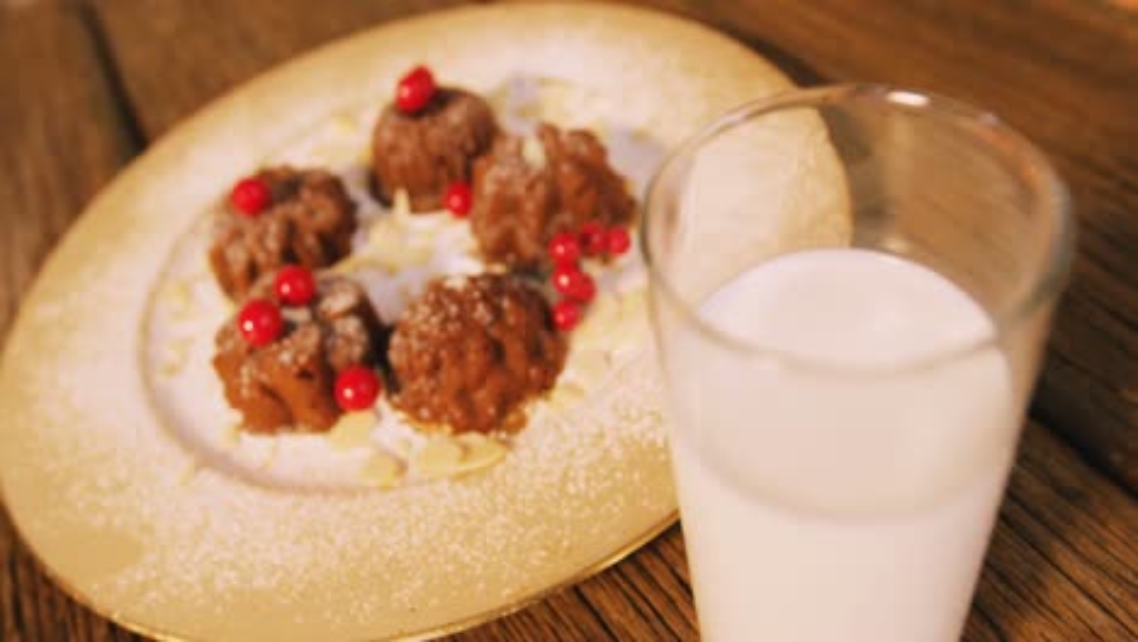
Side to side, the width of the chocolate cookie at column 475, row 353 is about 1.7 inches.
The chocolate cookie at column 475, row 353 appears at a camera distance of 17.9 inches.
